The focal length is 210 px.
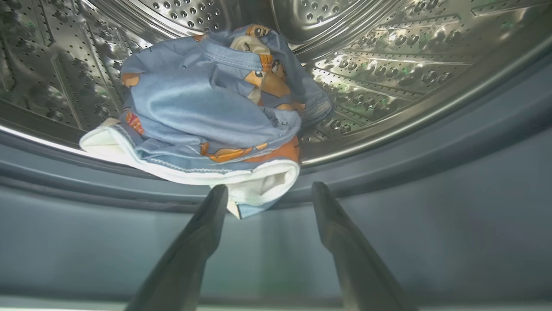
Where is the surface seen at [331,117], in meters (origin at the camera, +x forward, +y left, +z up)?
(0.303, -0.081, 0.047)

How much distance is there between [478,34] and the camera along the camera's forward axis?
212 millimetres

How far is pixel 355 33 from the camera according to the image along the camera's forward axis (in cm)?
34.0

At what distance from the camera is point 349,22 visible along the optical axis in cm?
34.0

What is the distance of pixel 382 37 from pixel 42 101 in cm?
42.9

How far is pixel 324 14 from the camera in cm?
34.1

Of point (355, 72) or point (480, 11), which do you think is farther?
point (355, 72)

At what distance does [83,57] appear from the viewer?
0.837ft

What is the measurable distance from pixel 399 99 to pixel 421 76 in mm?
37

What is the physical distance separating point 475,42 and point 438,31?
45 mm

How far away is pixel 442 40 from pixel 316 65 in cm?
17.9

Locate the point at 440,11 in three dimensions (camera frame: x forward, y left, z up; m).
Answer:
(0.243, -0.199, 0.167)

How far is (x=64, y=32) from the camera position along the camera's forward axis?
243mm

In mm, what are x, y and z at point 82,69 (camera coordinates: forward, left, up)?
(250, 237, 100)

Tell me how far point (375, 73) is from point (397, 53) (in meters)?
0.036

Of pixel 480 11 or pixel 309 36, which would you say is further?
pixel 309 36

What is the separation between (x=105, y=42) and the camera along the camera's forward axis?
0.283m

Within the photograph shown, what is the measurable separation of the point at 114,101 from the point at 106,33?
10.9 cm

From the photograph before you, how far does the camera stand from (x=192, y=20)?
0.343m

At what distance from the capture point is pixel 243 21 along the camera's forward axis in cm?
34.6
